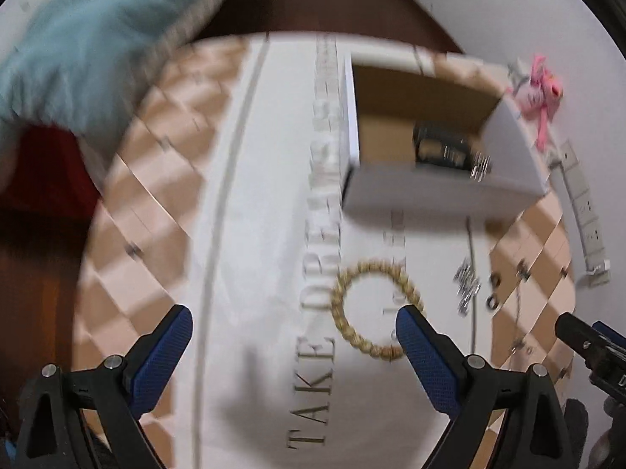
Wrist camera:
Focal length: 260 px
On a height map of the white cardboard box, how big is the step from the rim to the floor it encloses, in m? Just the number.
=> 0.072
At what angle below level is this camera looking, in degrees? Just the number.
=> 71
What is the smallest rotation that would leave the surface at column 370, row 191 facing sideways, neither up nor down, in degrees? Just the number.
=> 3
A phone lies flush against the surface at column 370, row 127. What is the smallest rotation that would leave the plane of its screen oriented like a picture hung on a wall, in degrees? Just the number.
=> 88
